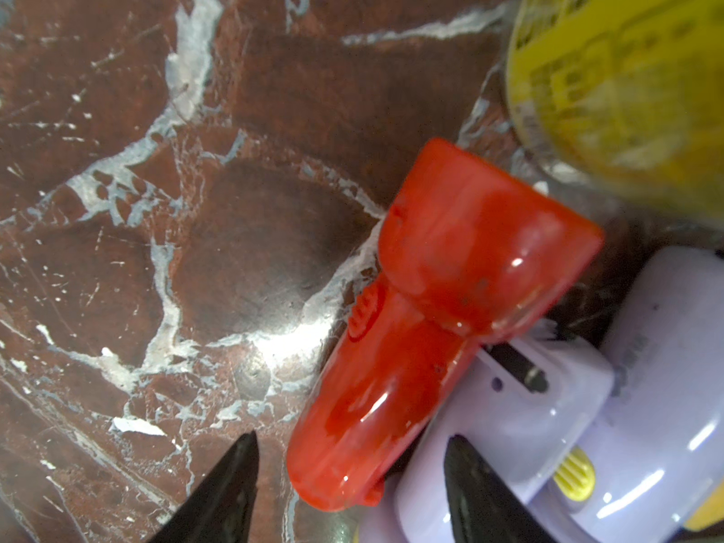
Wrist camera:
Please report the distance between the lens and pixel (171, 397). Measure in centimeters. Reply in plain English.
That's 14.2 cm.
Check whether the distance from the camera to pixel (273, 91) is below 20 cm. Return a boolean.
true
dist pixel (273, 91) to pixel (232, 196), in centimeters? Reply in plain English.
It's about 3.5 cm.
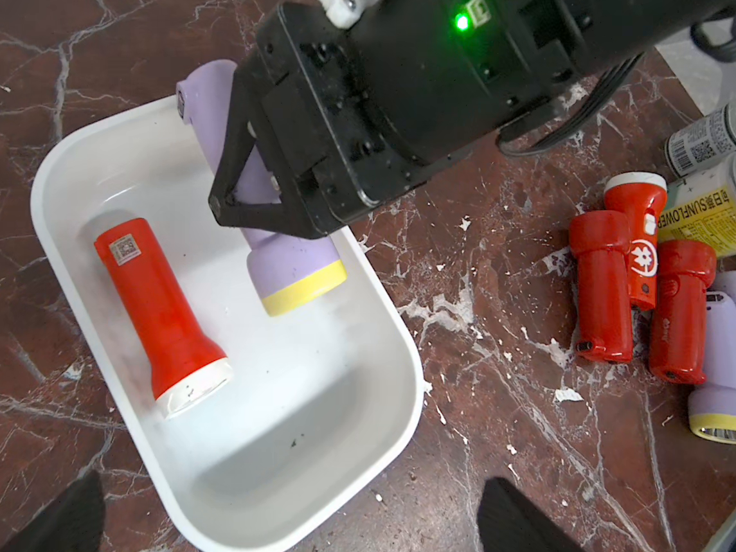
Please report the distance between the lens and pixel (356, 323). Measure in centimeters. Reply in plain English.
That's 31.5 cm.
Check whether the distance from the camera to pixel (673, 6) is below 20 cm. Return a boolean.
true
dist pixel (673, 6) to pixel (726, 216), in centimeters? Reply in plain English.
It's about 42.6 cm.
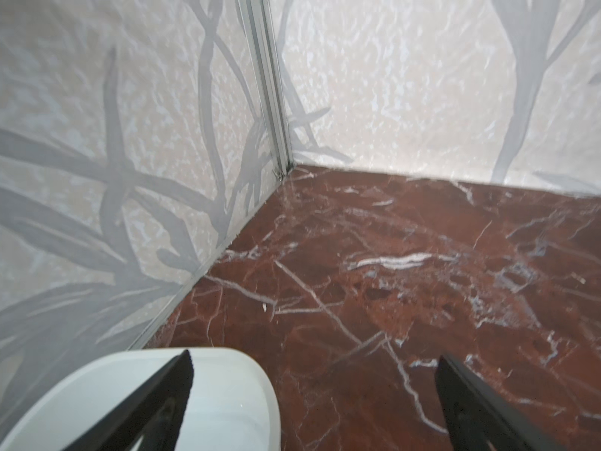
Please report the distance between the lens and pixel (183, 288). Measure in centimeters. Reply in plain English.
That's 37.7 cm.
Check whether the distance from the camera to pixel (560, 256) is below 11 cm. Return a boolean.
false
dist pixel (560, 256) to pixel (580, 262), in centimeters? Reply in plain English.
It's about 1.7 cm.
